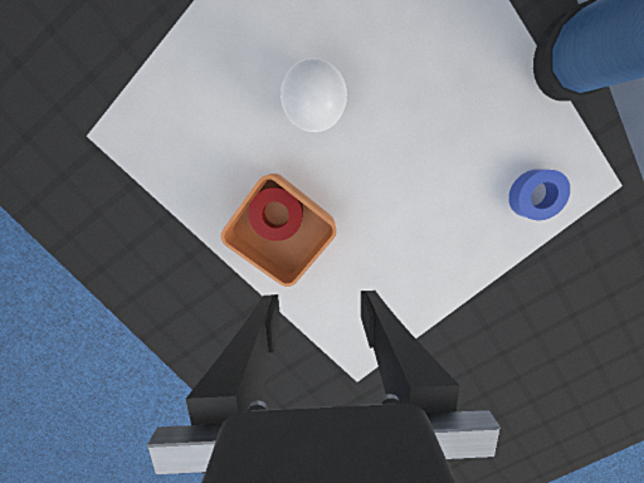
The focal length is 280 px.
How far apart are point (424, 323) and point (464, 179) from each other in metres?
0.204

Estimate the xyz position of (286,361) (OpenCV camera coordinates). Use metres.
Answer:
(-0.053, 0.179, 0.418)

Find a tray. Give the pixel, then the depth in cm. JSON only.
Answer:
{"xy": [289, 250], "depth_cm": 36.5}

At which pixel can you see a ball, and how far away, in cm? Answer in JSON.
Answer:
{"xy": [313, 94], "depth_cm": 25.6}

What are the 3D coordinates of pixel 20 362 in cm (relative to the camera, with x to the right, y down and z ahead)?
(-139.3, 56.1, 129.9)

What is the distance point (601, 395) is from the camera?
1.443ft

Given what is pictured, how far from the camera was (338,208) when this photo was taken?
352 mm

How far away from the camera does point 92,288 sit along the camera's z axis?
382mm

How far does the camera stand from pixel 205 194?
1.137 ft

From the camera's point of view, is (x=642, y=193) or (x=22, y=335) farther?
(x=22, y=335)

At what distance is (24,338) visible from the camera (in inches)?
49.71

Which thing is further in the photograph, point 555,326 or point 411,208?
point 555,326

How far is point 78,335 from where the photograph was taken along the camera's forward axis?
1259mm

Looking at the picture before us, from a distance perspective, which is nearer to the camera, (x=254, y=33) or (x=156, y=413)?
(x=254, y=33)

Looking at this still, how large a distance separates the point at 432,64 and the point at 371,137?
0.321 ft

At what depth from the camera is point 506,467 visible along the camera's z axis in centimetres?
48.3

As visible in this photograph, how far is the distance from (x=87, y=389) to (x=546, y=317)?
1.825 meters

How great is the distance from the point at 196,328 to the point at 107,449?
1.699 meters

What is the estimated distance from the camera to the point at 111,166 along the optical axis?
0.337m
